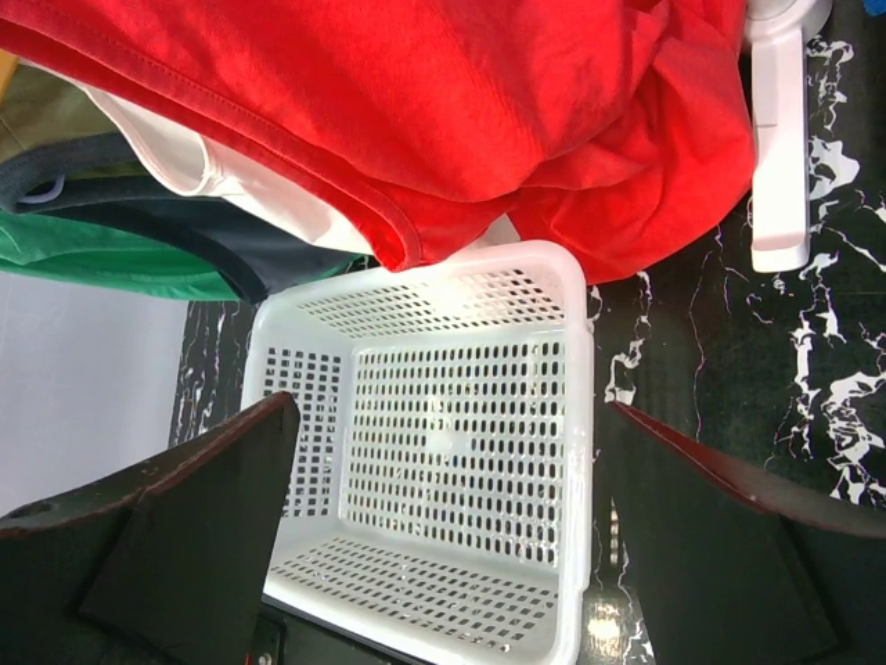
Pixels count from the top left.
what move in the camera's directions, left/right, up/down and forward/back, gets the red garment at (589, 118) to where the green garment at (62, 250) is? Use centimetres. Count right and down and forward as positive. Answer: [-34.7, 5.5, 8.9]
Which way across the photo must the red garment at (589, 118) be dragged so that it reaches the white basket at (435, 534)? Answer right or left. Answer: left
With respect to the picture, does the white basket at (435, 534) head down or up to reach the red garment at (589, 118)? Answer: up
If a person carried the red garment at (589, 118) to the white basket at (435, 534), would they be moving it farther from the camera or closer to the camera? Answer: farther
